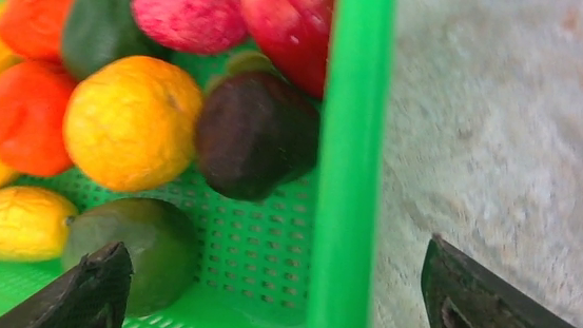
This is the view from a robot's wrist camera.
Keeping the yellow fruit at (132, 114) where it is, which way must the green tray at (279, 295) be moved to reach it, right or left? left
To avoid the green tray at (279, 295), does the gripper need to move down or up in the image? up
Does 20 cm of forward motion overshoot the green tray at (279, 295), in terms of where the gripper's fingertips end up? yep
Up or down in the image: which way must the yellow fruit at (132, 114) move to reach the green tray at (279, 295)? down
